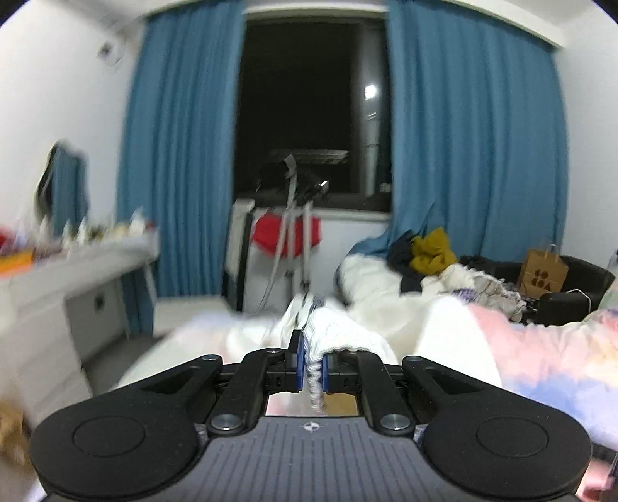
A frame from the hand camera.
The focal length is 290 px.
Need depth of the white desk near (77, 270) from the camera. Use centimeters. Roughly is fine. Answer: 98 centimeters
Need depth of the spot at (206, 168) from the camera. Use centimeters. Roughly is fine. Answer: 170 centimeters
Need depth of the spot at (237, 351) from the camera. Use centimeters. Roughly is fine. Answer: 57 centimeters
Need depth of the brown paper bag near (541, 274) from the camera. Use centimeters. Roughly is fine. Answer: 139 centimeters
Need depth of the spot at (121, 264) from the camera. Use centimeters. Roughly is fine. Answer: 132 centimeters
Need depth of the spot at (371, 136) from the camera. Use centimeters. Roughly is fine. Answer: 179 centimeters
